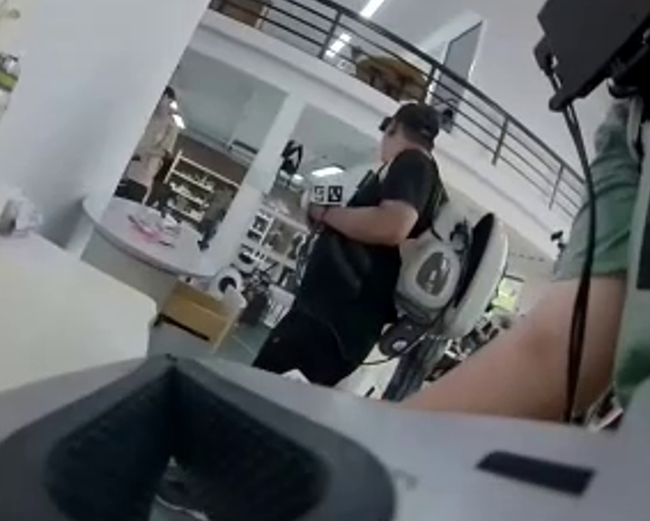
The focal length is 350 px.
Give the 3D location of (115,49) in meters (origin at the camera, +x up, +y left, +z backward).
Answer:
(0.599, 0.545, -0.730)

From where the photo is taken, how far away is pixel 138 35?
846mm

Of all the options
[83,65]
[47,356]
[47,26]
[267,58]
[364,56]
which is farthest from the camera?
[364,56]

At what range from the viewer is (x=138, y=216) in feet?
4.46

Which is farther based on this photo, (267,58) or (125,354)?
(267,58)

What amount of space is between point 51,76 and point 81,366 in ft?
1.97

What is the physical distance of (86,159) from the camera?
934mm

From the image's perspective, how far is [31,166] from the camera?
1.912 feet

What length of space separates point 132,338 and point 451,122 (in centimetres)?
494.2

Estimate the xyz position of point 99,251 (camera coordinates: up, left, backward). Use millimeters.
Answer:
(6, 716, -973)

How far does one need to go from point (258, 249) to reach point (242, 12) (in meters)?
2.84

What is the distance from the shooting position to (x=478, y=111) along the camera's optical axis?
15.375 feet

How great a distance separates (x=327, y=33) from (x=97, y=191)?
12.049 ft

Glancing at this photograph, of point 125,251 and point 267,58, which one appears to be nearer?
point 125,251

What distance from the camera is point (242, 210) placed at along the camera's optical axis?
3697 millimetres

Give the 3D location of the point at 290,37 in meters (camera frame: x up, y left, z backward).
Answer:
(2.619, 0.227, -3.704)

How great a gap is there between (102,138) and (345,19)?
409.1 centimetres

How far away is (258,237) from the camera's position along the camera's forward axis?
4036 millimetres

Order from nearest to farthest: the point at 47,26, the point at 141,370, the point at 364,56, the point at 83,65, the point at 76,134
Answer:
1. the point at 141,370
2. the point at 47,26
3. the point at 83,65
4. the point at 76,134
5. the point at 364,56

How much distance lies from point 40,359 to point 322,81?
402.9 cm

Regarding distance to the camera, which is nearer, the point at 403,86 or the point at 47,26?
the point at 47,26

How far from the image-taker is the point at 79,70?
0.58 metres

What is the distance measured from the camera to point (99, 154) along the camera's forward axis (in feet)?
3.48
